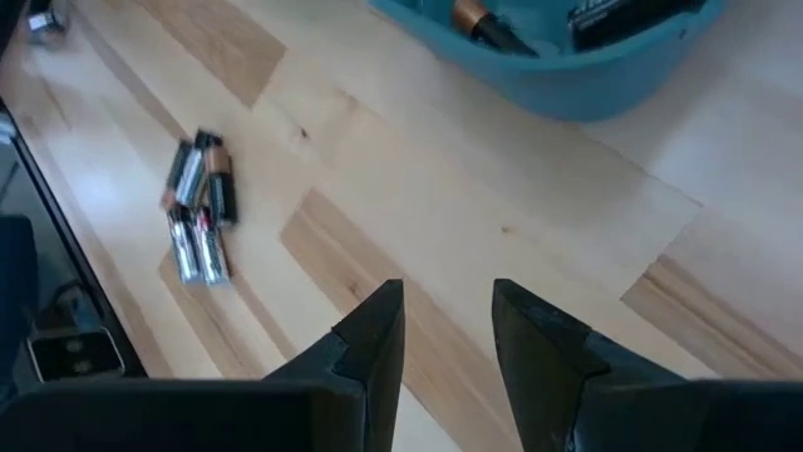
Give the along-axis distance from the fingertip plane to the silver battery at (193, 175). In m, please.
Approx. 0.157 meters.
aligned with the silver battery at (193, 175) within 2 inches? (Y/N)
N.
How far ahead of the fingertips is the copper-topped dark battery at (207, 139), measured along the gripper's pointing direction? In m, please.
Approx. 0.166 meters.
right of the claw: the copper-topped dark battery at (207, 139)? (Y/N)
N.
